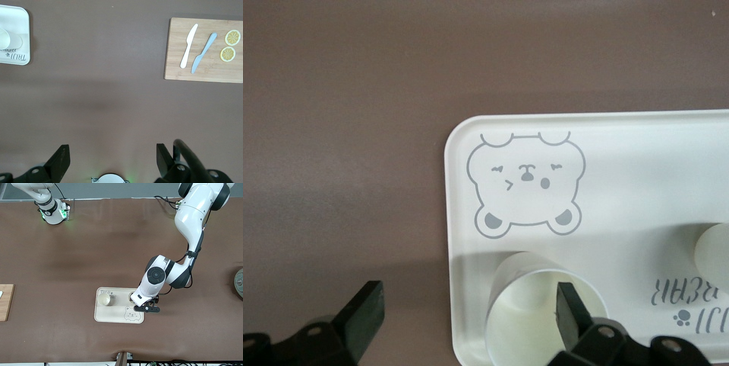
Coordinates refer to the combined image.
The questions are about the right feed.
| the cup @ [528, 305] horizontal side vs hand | right |
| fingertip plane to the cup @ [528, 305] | 89 millimeters |
